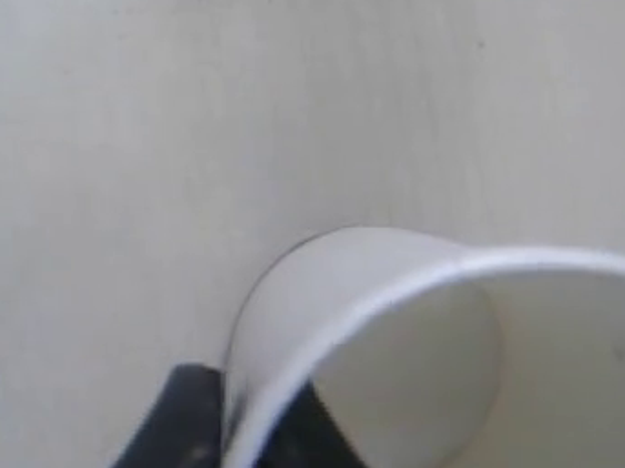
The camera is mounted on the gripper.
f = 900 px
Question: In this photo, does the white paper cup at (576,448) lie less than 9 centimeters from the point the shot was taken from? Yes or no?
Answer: no

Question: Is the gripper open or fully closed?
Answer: Open, with its fingers apart

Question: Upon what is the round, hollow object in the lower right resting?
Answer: A pale grey surface

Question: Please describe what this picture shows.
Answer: A close, blurry view from above shows a white cup on a light grey surface, with dark gripper fingers at the bottom edge on either side of the cup's wall.

